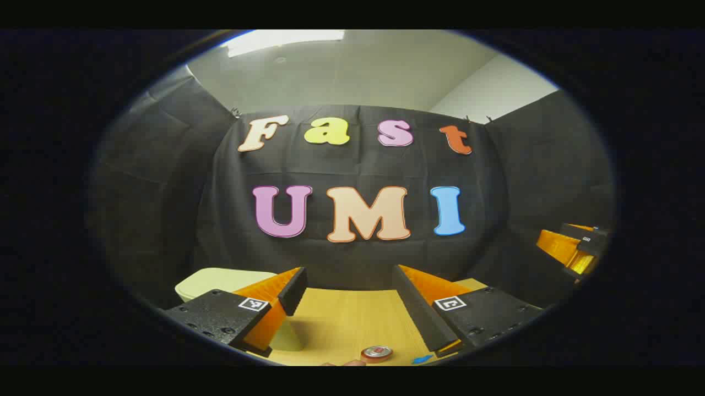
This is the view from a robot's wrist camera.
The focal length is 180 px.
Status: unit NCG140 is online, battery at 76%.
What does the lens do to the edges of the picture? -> The wide-angle lens leaves a dark, rounded border around the scene.
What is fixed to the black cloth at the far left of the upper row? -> A cream letter F
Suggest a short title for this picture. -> Gripper facing colourful letters
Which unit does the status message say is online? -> NCG140
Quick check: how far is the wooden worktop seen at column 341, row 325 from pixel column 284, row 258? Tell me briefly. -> Somewhere around 427mm.
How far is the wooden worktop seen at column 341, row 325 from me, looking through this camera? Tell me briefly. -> Roughly 491mm.
